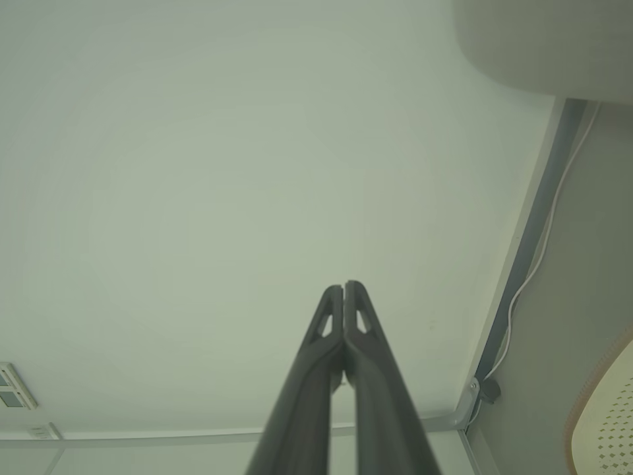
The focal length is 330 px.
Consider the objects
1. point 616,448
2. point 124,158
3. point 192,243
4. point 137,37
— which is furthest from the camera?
point 192,243

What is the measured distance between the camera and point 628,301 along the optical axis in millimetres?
480

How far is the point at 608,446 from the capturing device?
1.304ft

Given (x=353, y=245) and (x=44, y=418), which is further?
(x=44, y=418)

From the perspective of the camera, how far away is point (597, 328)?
0.537m

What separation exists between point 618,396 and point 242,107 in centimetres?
71.7

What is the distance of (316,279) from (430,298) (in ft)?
0.964

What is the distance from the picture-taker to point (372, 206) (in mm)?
676

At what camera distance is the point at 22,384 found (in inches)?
33.53

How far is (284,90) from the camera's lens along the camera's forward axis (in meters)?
0.579

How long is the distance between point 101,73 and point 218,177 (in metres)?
0.234

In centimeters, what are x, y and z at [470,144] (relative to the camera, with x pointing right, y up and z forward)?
(30.0, 18.1, 62.7)

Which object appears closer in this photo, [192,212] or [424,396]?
[192,212]

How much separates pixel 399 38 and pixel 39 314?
0.940 meters

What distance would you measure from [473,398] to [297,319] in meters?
0.575

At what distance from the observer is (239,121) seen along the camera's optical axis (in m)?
0.599

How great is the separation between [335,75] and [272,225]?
0.300 meters

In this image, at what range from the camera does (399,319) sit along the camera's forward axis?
808 mm

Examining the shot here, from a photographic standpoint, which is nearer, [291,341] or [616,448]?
[616,448]

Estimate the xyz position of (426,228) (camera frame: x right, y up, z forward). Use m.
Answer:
(0.241, 0.020, 0.701)

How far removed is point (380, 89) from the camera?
582 mm

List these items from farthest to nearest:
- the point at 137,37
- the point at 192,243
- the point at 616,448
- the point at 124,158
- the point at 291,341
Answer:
the point at 291,341, the point at 192,243, the point at 124,158, the point at 137,37, the point at 616,448

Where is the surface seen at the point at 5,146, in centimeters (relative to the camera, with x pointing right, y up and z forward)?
(-54.3, 15.8, 59.9)
